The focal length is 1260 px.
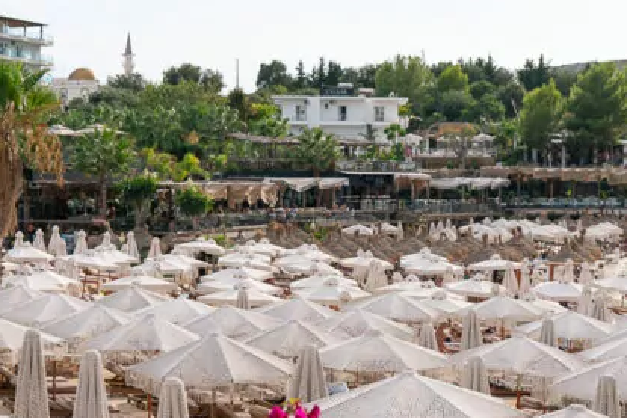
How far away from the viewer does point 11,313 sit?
60.4 ft

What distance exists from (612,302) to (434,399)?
65.2 feet

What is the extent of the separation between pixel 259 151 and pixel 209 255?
1244 inches

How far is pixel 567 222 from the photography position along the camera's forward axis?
70432 millimetres

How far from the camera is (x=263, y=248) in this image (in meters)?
33.7

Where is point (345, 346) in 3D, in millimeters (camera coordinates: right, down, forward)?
(397, 1719, 15732)

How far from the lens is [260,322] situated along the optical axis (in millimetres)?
17807

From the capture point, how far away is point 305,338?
16886 mm

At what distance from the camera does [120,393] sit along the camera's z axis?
1969 cm

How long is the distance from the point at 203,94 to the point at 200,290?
54.0 metres

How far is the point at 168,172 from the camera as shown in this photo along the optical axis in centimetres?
5632

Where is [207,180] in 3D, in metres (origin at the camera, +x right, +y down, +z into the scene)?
(-5.10, -1.37, 61.84)

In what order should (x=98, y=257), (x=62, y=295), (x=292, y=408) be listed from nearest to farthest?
(x=292, y=408) → (x=62, y=295) → (x=98, y=257)

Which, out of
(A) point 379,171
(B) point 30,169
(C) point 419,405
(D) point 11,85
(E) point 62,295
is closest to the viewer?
(C) point 419,405

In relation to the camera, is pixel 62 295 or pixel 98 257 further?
pixel 98 257

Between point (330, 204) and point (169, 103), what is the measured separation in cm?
1086

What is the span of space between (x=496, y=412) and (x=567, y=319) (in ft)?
25.0

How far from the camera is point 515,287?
92.3 feet

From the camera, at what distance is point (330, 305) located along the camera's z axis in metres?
24.2

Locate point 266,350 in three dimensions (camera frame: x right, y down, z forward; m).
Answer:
(-0.61, 1.87, 16.61)

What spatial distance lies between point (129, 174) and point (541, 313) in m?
33.0

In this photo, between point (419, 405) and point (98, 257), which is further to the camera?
point (98, 257)

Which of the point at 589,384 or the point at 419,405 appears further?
the point at 589,384
